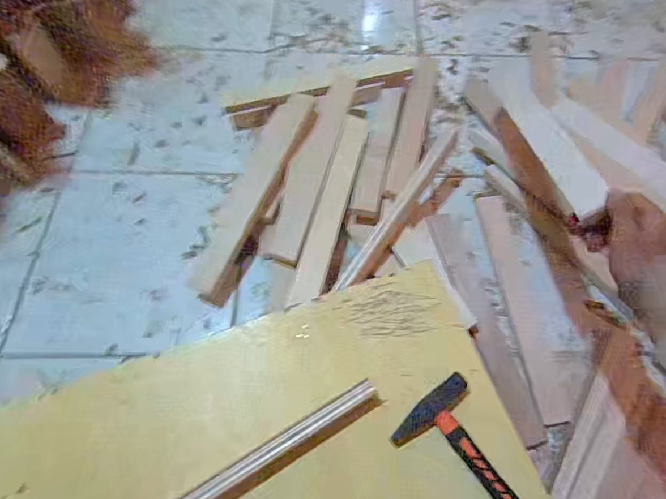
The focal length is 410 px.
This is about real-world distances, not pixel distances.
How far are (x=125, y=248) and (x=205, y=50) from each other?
441 mm

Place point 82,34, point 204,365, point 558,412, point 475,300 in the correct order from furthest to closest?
point 82,34 → point 475,300 → point 558,412 → point 204,365

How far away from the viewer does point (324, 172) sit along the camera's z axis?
639mm

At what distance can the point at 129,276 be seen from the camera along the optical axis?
0.635 meters

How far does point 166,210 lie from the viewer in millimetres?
675

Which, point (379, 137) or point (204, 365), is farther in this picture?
point (379, 137)

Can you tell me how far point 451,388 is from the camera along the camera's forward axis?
0.398 meters

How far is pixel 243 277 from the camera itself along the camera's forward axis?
621 millimetres

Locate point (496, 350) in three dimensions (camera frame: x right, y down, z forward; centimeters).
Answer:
(22.8, 14.1, 55.6)

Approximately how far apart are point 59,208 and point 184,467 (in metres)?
0.485

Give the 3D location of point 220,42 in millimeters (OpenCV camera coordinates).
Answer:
(-223, -417, 857)

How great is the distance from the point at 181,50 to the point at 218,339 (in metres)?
0.650

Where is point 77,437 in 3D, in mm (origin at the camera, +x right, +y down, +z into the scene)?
(-244, 181, 423)

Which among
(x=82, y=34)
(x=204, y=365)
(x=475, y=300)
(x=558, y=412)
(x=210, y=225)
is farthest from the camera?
(x=82, y=34)

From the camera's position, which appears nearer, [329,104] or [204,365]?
[204,365]

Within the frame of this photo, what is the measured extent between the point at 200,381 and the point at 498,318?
15.74 inches

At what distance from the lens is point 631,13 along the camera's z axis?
83.3 centimetres

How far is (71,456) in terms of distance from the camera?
1.365 feet

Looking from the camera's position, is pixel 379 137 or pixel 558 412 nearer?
pixel 558 412

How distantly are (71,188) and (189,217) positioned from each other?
0.211 metres

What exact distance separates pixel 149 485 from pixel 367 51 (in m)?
0.798

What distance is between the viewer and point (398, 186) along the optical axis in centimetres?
63.7

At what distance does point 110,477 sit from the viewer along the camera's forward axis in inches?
15.98
